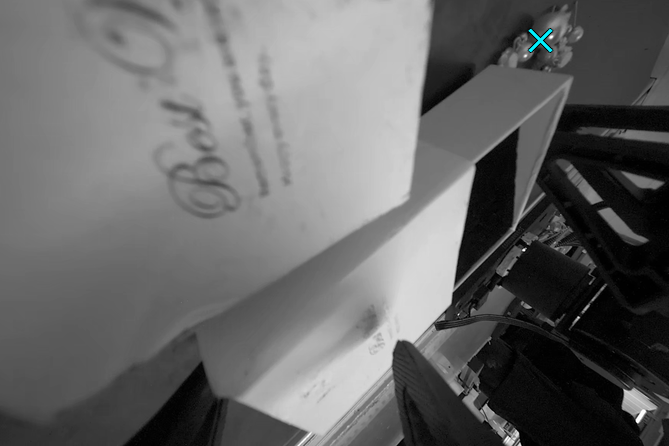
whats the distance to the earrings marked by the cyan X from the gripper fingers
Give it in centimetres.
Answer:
16.6 centimetres
